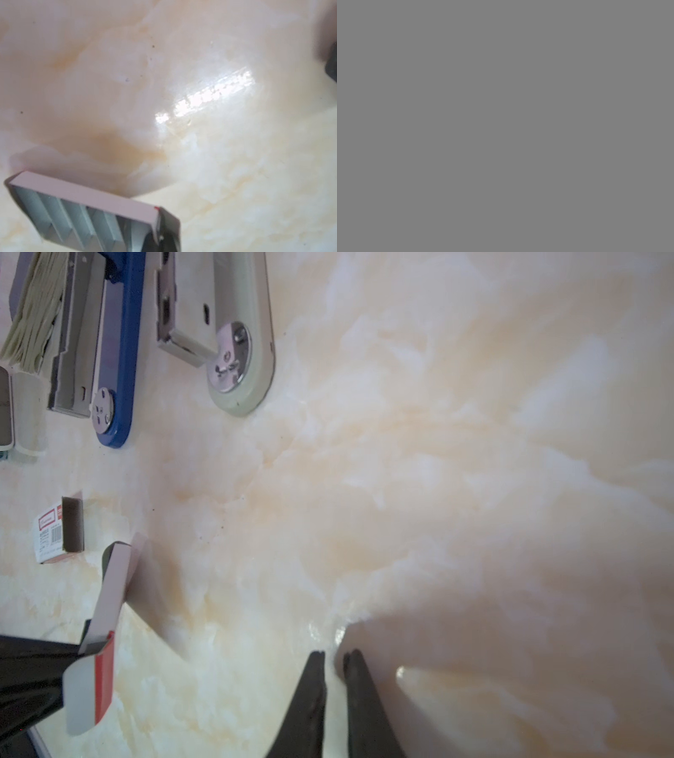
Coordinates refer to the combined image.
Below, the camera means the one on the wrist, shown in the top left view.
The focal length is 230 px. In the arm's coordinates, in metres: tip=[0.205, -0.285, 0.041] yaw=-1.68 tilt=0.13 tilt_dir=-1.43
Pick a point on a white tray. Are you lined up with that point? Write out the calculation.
White tray: at (85, 198)
Spot straight below the gripper: (146, 183)
Error right in the image ≈ -0.026 m
Error up in the image ≈ 0.019 m (measured in the arm's xy plane; from this camera angle, the point appears below the landing spot)
Image right, in the arm's axes = (cos(yaw), sin(yaw)) = (cos(-1.68), sin(-1.68)) = (-0.109, -0.994)
Image up, in the arm's axes = (-sin(yaw), cos(yaw)) = (0.994, -0.109)
Move = error right × image right + error up × image up = -0.026 × (-0.109, -0.994) + 0.019 × (0.994, -0.109) = (0.022, 0.024) m
Target = tip + move = (0.205, -0.285) + (0.022, 0.024) = (0.227, -0.261) m
Length of the move = √(0.022² + 0.024²) = 0.033 m
Lined up (within 0.02 m)? 0.033 ≥ 0.02, so no
